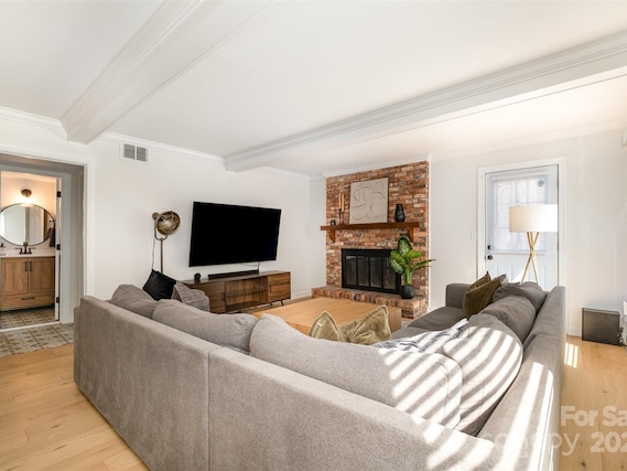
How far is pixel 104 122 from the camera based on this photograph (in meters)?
3.05

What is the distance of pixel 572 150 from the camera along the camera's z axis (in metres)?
3.77

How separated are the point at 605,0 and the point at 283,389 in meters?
2.51

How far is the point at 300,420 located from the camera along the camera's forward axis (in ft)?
3.18

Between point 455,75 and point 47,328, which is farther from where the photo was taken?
point 47,328

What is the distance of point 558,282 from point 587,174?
4.25 feet

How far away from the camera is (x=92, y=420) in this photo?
2.15m

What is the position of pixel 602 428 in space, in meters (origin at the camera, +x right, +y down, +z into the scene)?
(1.78, 1.19, 1.97)

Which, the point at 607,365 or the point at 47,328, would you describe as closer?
the point at 607,365

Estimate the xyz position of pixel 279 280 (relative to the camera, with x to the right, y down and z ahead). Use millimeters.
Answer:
(-549, 736, 5336)

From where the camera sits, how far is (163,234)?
4330 millimetres

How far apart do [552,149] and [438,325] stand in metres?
2.88

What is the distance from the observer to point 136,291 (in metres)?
2.41

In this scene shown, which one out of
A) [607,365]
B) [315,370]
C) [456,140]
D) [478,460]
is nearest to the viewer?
[478,460]

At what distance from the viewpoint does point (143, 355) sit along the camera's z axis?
165cm

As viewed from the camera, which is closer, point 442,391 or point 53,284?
point 442,391

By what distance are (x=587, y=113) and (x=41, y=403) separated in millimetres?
5397

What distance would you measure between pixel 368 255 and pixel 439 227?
4.15 ft

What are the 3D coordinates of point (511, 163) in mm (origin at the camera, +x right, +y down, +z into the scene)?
(2593, -933, 4207)

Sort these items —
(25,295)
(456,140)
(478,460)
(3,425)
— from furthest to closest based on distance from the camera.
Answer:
(25,295)
(456,140)
(3,425)
(478,460)

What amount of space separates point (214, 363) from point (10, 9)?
7.48 ft

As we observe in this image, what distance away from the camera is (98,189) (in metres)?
3.90

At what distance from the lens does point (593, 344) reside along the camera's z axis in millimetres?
3376
